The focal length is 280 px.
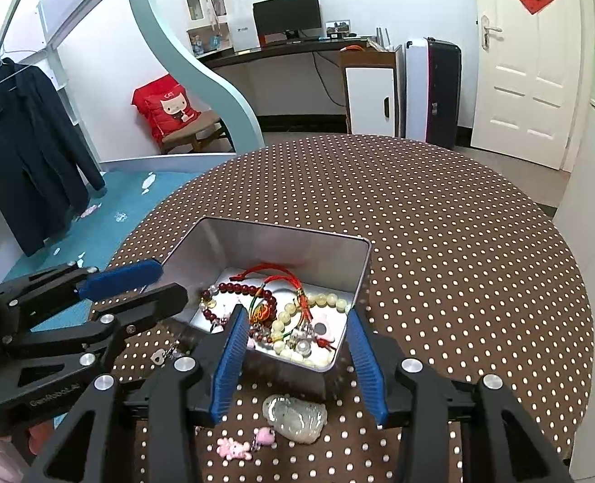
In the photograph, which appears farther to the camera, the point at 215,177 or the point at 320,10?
the point at 320,10

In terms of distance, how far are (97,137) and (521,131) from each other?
282.7cm

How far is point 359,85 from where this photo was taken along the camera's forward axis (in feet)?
4.397

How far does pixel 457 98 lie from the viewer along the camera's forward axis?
4.196 feet

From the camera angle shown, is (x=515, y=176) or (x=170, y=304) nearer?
(x=170, y=304)

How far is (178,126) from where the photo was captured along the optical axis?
1618 millimetres

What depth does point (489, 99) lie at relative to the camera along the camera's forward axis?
55.81 inches

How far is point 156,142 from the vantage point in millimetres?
1702

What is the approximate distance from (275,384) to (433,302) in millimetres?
142

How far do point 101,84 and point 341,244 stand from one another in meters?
1.810

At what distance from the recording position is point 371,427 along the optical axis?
0.151 metres

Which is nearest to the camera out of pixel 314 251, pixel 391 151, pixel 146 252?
pixel 314 251

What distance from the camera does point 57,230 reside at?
3.127ft

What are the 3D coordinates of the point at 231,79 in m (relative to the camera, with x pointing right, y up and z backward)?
(-0.558, 1.381, -2.056)

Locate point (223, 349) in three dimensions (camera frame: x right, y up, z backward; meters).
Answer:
(-0.025, -0.036, -0.087)

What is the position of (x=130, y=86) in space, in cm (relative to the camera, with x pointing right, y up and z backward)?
(-107.4, 99.9, -137.0)

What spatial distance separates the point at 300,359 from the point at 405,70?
66.68 inches

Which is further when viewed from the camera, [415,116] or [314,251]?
[415,116]

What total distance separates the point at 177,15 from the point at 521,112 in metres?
2.486

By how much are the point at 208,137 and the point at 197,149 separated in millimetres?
139

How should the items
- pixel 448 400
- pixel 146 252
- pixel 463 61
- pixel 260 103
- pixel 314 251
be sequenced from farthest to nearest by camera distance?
pixel 260 103 > pixel 463 61 > pixel 146 252 > pixel 314 251 > pixel 448 400

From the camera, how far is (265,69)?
206.2 cm

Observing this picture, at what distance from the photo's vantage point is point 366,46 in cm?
123.4
